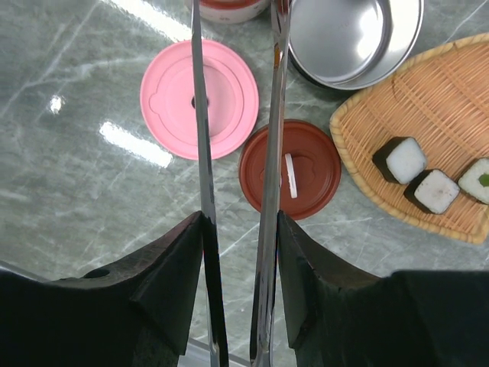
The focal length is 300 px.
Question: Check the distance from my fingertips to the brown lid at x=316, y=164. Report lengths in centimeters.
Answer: 20.5 centimeters.

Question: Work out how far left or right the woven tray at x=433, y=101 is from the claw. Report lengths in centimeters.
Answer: Right: 20.3 centimeters.

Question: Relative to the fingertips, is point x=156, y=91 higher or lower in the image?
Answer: Higher.

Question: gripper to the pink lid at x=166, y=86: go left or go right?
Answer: Left.

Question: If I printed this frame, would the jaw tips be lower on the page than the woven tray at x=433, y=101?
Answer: Yes.

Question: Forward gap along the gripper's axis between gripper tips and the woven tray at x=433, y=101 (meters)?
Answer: 0.195 meters.

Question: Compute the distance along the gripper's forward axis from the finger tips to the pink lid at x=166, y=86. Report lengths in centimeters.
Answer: 18.9 centimeters.

